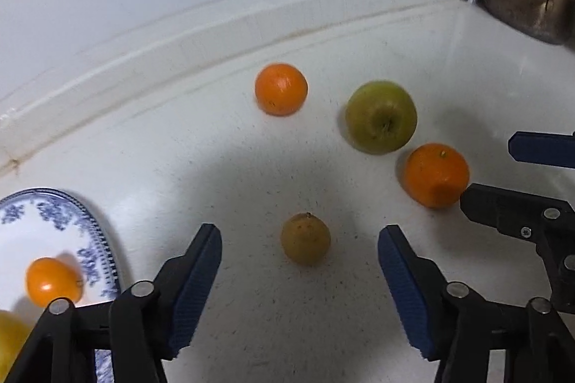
Q1. What gripper opening do I need for the yellowish fruit at (304, 234) in centimetres?
A1. 2.6

Q2. how far is it the yellowish fruit at (304, 234) to the green apple at (379, 112)
(in centimetres)
A2. 8.9

Q3. For the yellowish fruit at (304, 234) and the green apple at (379, 112), whose distance to the camera is larger?
A3. green apple

